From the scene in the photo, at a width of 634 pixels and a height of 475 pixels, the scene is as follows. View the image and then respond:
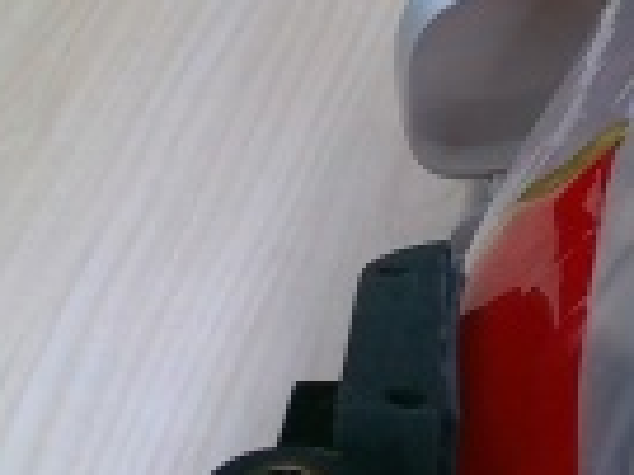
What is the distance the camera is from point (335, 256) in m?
0.41

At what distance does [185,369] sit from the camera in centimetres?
39.3

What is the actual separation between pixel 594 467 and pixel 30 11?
1.436ft

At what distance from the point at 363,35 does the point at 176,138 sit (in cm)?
9.3

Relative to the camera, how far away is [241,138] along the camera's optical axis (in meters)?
0.44

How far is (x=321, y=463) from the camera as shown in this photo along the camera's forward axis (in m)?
0.08

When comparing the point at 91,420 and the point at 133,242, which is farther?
the point at 133,242

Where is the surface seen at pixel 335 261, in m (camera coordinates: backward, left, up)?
(-0.407, -0.009, -0.010)

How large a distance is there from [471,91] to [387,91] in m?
0.17

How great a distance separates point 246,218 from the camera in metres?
0.42

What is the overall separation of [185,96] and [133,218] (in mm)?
60

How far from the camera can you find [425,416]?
83 millimetres

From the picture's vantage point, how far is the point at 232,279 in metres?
0.41

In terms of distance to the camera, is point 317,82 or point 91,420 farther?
point 317,82

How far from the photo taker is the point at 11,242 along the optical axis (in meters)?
0.42

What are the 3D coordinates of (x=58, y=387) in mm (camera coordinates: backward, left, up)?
(-394, 94, -57)

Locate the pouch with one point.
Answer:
(631,101)
